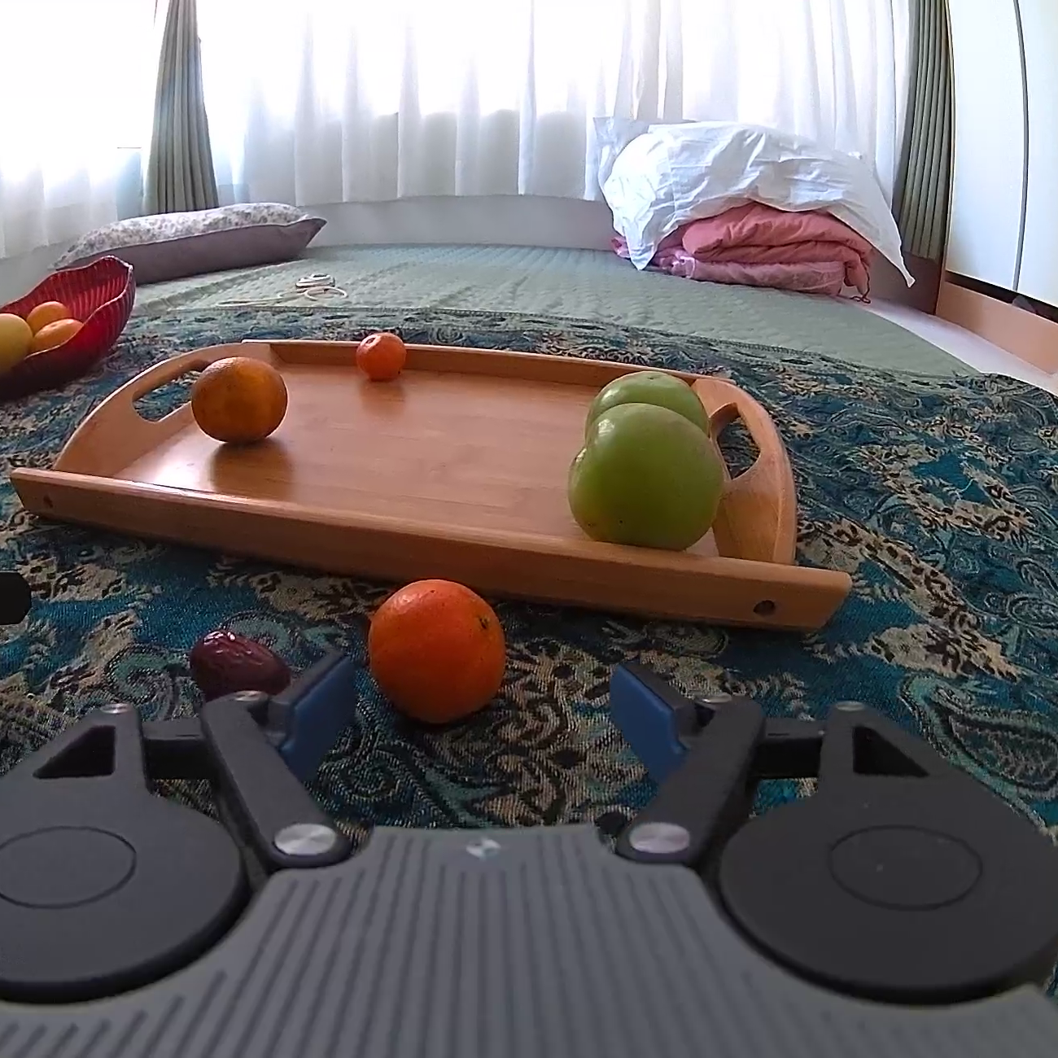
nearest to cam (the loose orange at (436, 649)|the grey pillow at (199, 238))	the loose orange
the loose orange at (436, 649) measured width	1.5 in
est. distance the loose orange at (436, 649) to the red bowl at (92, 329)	20.2 in
